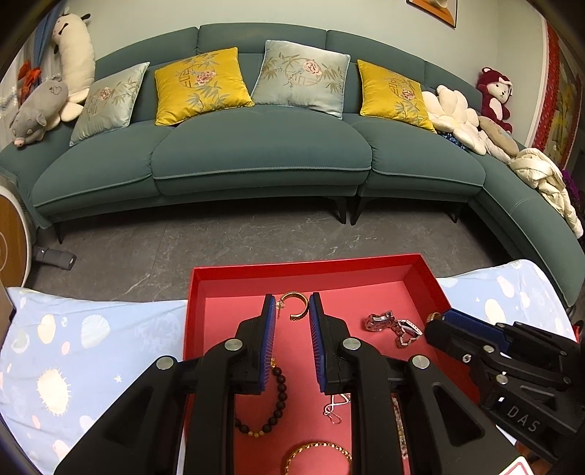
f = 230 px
Prompt: Which has more distance from the camera: the point at x=472, y=301 or the point at x=130, y=262? Tell me briefly.
Response: The point at x=130, y=262, I'd say.

Prompt: How far is the point at x=472, y=301 away from the point at x=323, y=410, in inches? Tell me briefly.
Response: Looks like 9.7 inches.

Prompt: How far is the point at x=386, y=243 to the point at x=258, y=242, in inches? Answer in a sentence.
Response: That's roughly 20.2 inches.

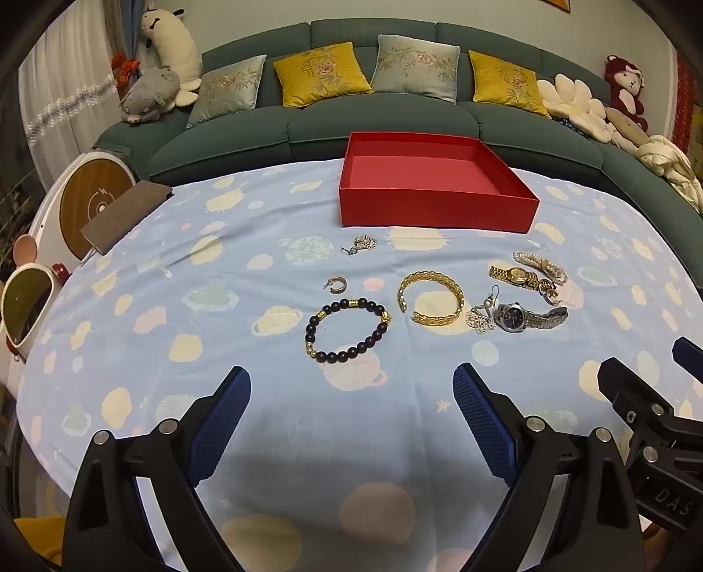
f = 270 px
Prompt: Which has more distance from the camera: the point at x=267, y=436 or the point at x=145, y=163? Tell me briefly.
Response: The point at x=145, y=163, I'd say.

Prompt: How far is the point at x=306, y=355 away from the point at x=299, y=209, in inches? Tell me briefly.
Response: Looks like 8.4 inches.

Prompt: How far is the point at x=162, y=223 to the point at x=269, y=291, in inches? Answer in a sentence.
Response: That's roughly 11.8 inches.

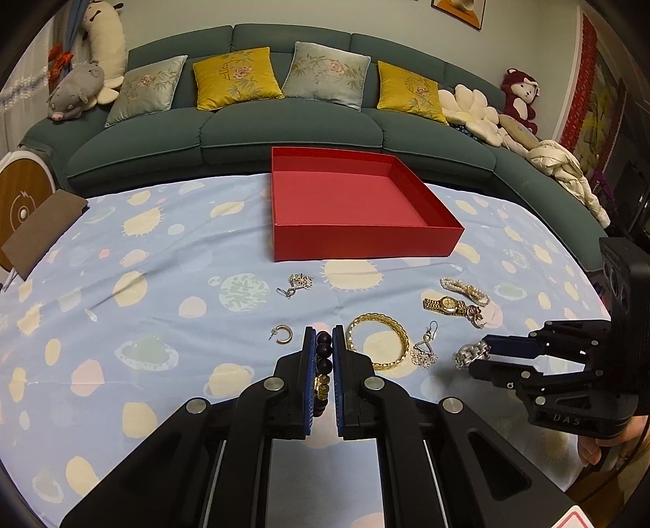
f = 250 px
Prompt: Which has more distance from the camera: the point at x=118, y=284 or the point at x=327, y=146? Tell me briefly.
Response: The point at x=327, y=146, I'd say.

Prompt: How far is the point at x=373, y=469 away from the point at x=327, y=146, in inches? Tell me briefly.
Response: Looks like 36.9 inches.

Prompt: How far is the point at x=226, y=341 to the point at x=118, y=284, in inches? Answer in a sentence.
Response: That's roughly 6.0 inches.

